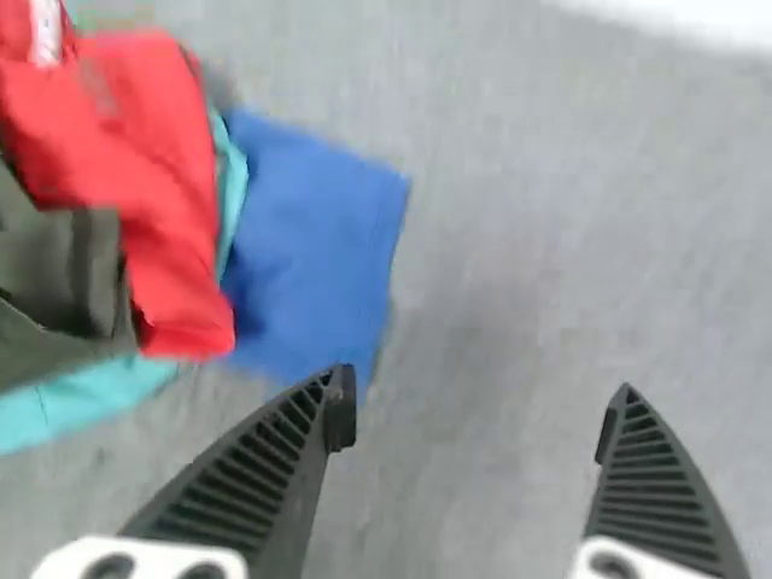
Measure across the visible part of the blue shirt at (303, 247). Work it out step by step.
Physical size ≈ 16.0 cm
Edge pixels: (282, 383), (320, 139)
Size in the image = √((320 - 282)² + (383 - 139)²) = 247 px
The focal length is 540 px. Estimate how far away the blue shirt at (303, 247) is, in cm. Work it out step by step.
Distance from the camera = focal length × physical size / size in the image = 540 × 16.0 / 247 = 35.0 cm
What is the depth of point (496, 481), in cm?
32.4
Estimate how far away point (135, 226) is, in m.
0.269
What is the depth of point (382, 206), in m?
0.354
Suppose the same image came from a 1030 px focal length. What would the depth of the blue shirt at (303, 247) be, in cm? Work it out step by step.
Distance from the camera = focal length × physical size / size in the image = 1030 × 16.0 / 247 = 66.7 cm
